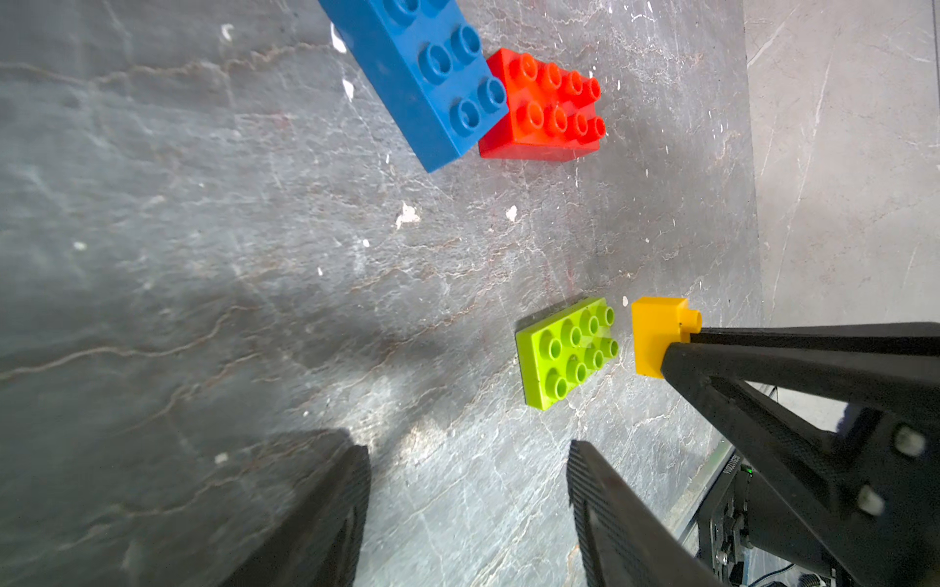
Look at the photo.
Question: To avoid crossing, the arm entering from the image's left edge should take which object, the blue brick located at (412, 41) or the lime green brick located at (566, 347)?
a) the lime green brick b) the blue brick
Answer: b) the blue brick

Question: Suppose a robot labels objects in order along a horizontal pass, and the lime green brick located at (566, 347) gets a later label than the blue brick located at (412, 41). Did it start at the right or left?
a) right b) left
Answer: b) left

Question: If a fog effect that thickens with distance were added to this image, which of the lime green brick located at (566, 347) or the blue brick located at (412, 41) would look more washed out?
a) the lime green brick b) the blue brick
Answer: a) the lime green brick

